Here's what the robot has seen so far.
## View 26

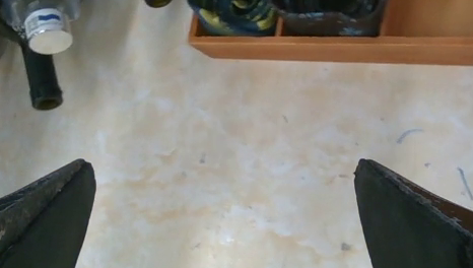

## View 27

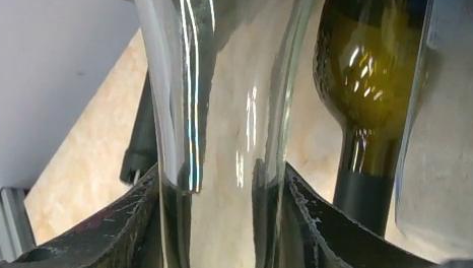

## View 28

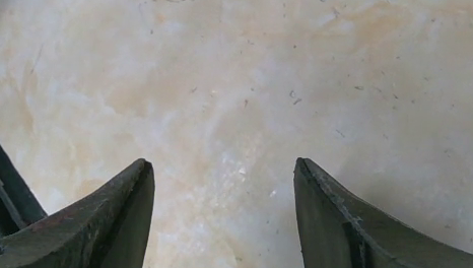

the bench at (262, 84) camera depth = 19.9 centimetres
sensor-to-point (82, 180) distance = 24.2 centimetres
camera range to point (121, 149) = 23.3 centimetres
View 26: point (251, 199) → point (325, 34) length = 16.0 centimetres
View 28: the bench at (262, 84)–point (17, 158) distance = 17.1 centimetres
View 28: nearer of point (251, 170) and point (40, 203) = Point (251, 170)
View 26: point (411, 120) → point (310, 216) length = 11.4 centimetres
